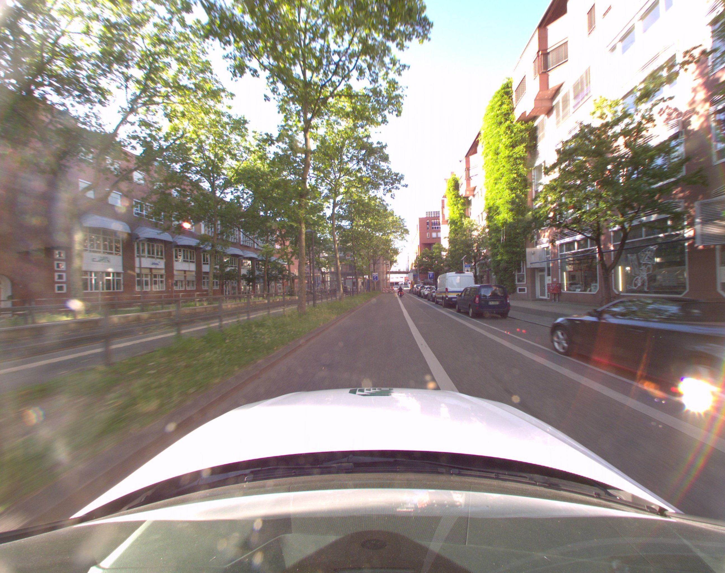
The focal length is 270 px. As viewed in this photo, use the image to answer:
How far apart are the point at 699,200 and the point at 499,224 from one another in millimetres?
15424

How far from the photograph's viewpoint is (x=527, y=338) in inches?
300

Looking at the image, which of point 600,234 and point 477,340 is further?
point 600,234

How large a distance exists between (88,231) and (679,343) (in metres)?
45.1

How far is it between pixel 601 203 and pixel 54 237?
38.7m

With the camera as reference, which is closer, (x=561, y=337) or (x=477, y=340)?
(x=561, y=337)

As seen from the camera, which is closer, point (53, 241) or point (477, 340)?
point (477, 340)

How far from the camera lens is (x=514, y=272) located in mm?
24880

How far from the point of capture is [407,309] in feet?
58.3

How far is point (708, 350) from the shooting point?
3.29 m

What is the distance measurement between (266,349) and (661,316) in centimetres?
704

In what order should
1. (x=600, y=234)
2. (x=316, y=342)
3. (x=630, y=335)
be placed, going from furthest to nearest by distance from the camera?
(x=600, y=234), (x=316, y=342), (x=630, y=335)

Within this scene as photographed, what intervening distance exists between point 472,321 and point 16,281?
3393cm

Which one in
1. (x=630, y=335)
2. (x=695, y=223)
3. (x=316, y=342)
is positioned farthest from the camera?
(x=695, y=223)

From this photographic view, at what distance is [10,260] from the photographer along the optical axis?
21.3 meters

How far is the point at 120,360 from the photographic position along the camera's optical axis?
4623 millimetres

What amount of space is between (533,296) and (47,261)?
4238cm

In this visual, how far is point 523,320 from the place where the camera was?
38.0 feet

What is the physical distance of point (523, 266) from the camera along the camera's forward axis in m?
23.9

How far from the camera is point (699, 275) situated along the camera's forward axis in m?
11.3

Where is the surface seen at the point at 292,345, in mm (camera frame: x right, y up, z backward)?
(-1813, -1439, -6544)

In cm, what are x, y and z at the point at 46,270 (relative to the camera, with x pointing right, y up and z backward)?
(-2772, 124, -2344)

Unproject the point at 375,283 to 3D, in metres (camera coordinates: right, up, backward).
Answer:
(1.73, 0.25, -62.41)
